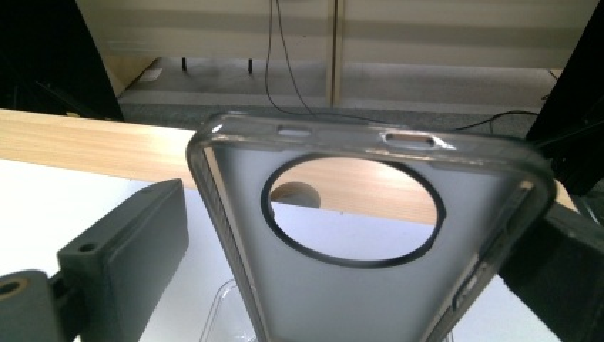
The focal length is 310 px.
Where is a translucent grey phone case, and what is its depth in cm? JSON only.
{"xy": [321, 295], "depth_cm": 10.9}
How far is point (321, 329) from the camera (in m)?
0.14
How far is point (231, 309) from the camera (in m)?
0.20
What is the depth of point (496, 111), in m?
1.50
